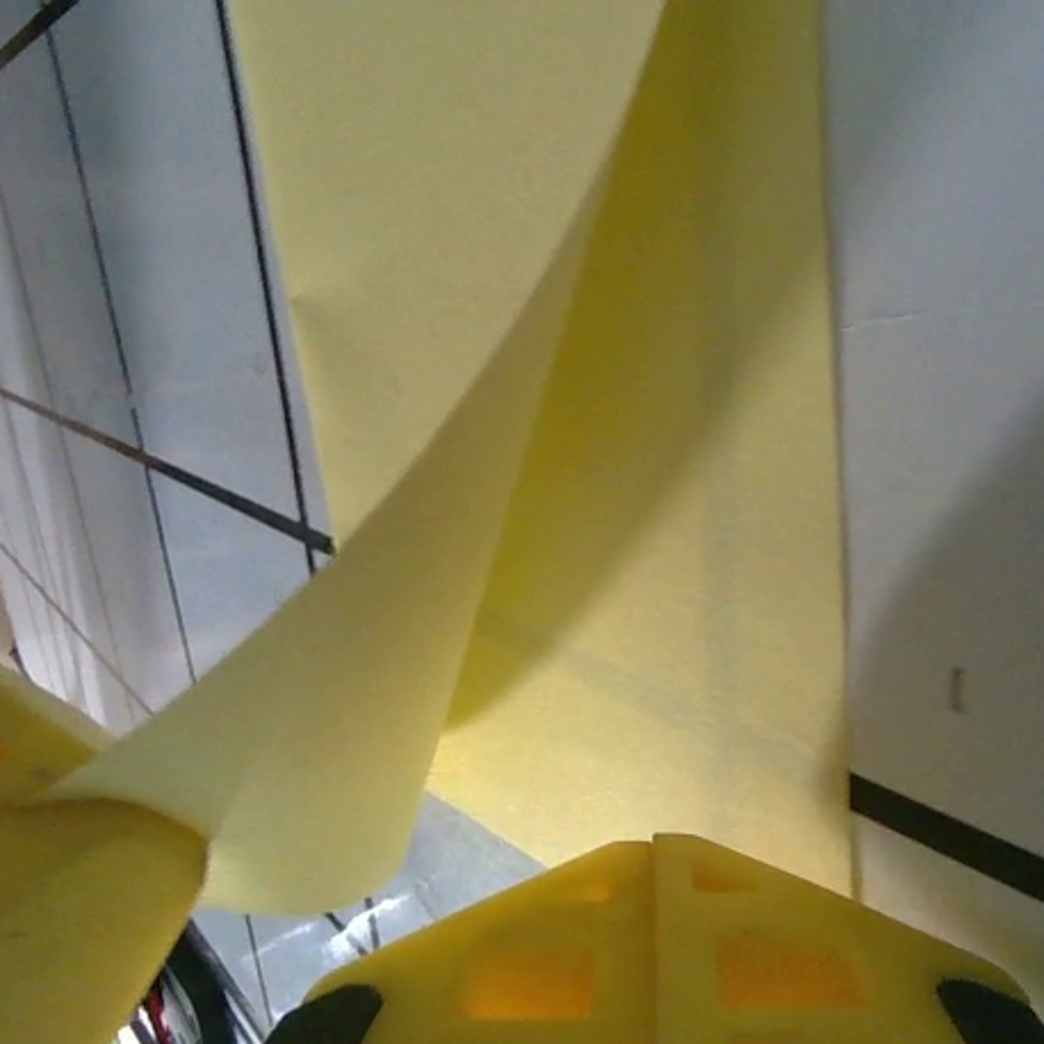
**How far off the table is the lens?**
It's 0.060 metres up.

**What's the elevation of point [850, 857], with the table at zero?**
It's 0.000 metres up.

